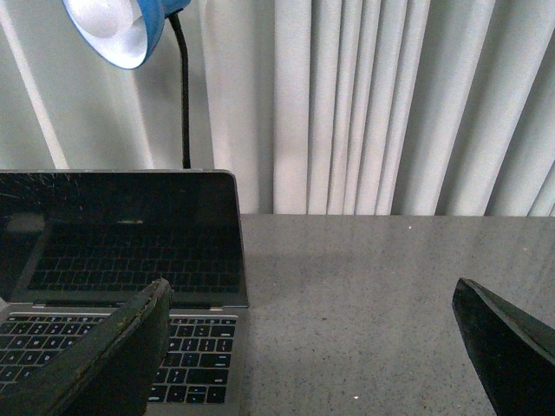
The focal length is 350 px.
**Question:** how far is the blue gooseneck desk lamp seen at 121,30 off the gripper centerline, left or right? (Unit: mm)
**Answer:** left by 170 mm

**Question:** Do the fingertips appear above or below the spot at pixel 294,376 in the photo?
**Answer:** above

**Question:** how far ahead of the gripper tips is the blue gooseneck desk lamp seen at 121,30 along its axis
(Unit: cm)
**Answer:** 32.2 cm

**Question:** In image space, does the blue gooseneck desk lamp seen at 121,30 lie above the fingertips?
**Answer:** yes

